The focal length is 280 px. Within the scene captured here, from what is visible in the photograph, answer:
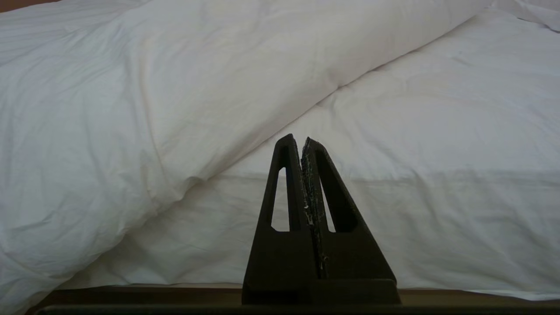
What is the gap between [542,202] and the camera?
0.346m

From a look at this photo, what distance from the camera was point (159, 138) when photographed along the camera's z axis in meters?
0.307

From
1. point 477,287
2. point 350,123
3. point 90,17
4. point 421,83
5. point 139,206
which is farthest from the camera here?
point 90,17

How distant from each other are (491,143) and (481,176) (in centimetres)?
5.2

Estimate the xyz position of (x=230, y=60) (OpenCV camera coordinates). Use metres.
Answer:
(-0.063, -0.126, 0.362)

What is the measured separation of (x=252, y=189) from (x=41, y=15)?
817 millimetres

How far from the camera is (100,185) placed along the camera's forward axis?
0.986ft

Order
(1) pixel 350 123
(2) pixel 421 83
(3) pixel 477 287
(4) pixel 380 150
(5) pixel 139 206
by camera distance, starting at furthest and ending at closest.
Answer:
(2) pixel 421 83 > (3) pixel 477 287 > (1) pixel 350 123 > (4) pixel 380 150 > (5) pixel 139 206

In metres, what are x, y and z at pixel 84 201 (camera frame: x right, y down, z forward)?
(-0.210, 0.046, 0.302)

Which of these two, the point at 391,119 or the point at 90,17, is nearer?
the point at 391,119

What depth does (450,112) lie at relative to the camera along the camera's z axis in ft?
1.324

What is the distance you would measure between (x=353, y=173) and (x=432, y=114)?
0.159 meters

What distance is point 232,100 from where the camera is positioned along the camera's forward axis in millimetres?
336

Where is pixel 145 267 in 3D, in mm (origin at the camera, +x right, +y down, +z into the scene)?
(-212, 171, 443)

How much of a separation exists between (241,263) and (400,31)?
48.5 cm

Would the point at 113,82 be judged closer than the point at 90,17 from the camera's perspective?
Yes

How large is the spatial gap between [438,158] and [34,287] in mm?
514

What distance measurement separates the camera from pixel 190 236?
40.1 centimetres

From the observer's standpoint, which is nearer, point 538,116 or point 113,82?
point 113,82

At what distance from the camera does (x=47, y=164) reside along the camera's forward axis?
0.964 feet

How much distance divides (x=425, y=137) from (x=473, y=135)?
6.4cm

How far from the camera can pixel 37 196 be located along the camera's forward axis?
29.4 centimetres

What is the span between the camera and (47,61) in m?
0.353
